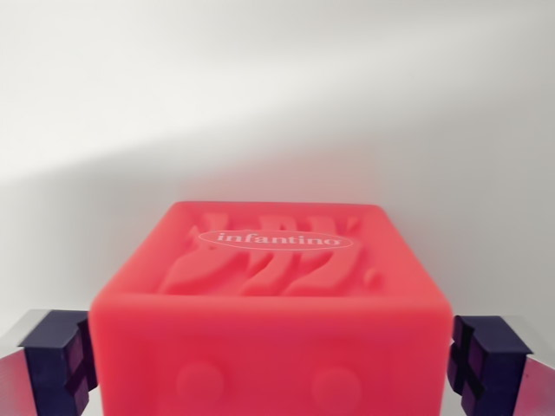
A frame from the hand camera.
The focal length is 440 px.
Q: How far does the surface at x=448, y=188 sit from the surface at x=199, y=40?
A: The Euclidean distance from the surface at x=199, y=40 to the surface at x=448, y=188 measures 0.071m.
Q: How much distance lies between the surface at x=375, y=348 and the surface at x=540, y=35, point to point?
A: As the crow flies, the surface at x=375, y=348 to the surface at x=540, y=35 is 0.083m.
Q: what is distance of the surface at x=176, y=139 to the camera
A: The surface at x=176, y=139 has a depth from the camera of 0.110m.
Q: Estimate the camera's range to the surface at x=105, y=75.
A: The range from the camera to the surface at x=105, y=75 is 0.106m.
Q: Is the surface at x=448, y=188 in excess of 0.2m from the lens?
A: No
